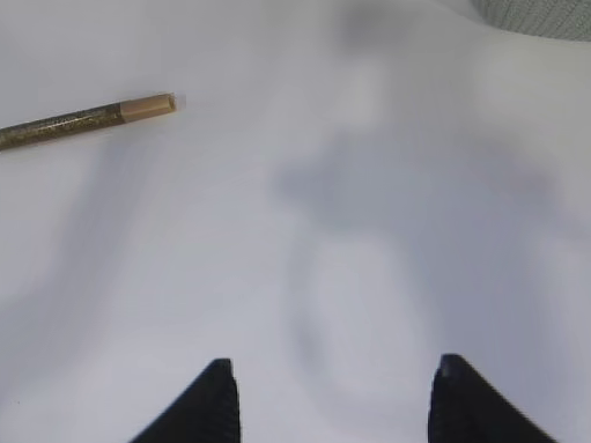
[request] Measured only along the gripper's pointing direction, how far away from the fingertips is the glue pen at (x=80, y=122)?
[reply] 11.1 in
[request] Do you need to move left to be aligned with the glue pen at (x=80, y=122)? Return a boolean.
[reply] true
